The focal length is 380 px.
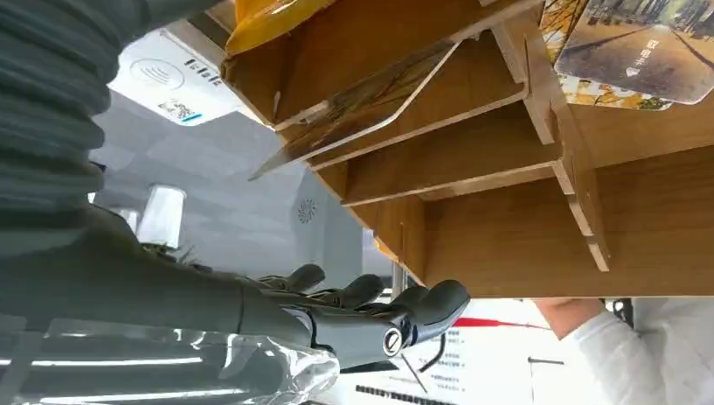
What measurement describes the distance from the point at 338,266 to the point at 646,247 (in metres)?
1.07

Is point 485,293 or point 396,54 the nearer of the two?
point 396,54

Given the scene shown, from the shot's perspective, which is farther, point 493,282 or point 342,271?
point 342,271

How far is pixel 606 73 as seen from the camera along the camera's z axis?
0.14 m

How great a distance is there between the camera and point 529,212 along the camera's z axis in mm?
199

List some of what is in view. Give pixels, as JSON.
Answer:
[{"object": "white sensor", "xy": [172, 77]}, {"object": "clear card", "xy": [360, 111]}]

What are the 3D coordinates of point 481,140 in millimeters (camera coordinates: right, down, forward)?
(48, -24, 146)

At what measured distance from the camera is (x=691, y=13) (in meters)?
0.12

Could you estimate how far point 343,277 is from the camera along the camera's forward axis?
1199 millimetres

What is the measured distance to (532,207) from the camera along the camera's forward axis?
0.653 ft

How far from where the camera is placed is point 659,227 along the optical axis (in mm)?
161

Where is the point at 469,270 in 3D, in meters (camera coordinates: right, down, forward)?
(0.063, 0.038, 0.212)

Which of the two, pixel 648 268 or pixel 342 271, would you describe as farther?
pixel 342 271

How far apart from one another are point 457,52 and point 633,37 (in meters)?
0.06

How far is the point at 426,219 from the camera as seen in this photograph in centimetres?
24.1

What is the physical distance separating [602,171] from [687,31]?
0.07 m

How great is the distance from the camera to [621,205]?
6.78 inches

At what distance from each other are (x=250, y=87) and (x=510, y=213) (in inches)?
5.79
